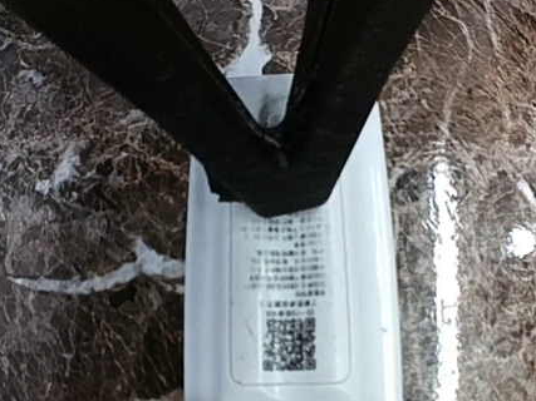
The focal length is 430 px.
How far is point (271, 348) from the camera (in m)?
0.083
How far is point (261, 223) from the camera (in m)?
0.090
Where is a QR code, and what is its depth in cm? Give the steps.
Location: (289, 342)
Edge pixels: (289, 318), (289, 370)
Size in the image = 370 - 318 = 52 px
Actual size ≈ 1.0 cm
Distance from the camera = focal length × actual size / size in the image = 430 × 1.0 / 52 = 8.3 cm
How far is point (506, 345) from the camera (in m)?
0.101
